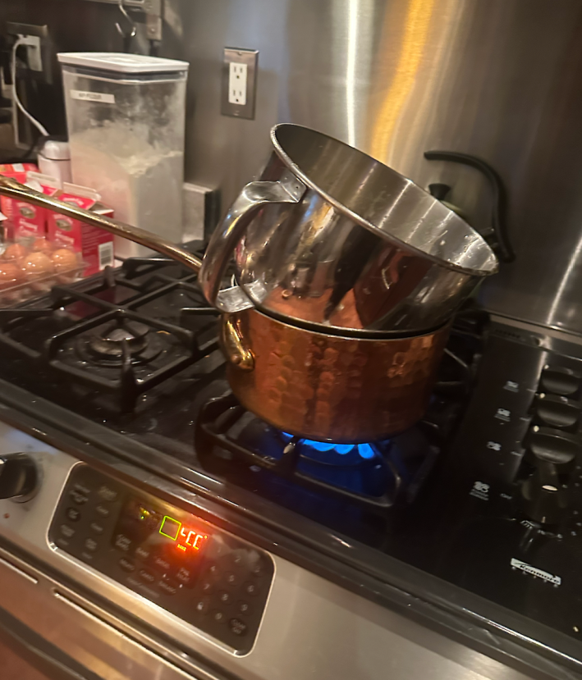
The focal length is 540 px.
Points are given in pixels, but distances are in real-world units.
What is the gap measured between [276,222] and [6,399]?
1.13 feet

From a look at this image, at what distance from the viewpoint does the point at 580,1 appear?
28.3 inches

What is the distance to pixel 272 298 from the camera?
453mm

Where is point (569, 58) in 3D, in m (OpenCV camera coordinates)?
(0.38, -0.39, 0.74)

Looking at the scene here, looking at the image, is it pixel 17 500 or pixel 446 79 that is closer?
pixel 17 500

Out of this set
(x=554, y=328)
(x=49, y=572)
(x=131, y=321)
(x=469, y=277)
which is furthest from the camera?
(x=554, y=328)

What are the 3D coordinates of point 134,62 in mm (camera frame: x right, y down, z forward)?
(-261, -462, 899)

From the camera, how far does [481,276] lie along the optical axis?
1.45ft

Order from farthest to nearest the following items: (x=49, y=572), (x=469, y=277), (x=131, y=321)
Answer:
1. (x=131, y=321)
2. (x=49, y=572)
3. (x=469, y=277)

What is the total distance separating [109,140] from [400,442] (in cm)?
73

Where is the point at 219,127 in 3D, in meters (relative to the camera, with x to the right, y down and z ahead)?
(-0.14, -0.40, 1.02)

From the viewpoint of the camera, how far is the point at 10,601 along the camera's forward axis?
0.56 meters

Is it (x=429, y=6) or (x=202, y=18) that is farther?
(x=202, y=18)

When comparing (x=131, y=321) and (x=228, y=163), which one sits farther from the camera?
(x=228, y=163)

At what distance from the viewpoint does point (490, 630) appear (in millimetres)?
380

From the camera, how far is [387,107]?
34.3 inches

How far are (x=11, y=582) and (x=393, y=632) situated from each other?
396 mm

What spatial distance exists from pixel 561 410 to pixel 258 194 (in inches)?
15.5

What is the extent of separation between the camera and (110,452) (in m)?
0.51

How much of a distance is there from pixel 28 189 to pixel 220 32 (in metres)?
0.54

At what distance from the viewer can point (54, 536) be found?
1.70 feet

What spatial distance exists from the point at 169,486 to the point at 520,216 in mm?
675

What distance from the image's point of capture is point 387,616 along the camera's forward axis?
400mm
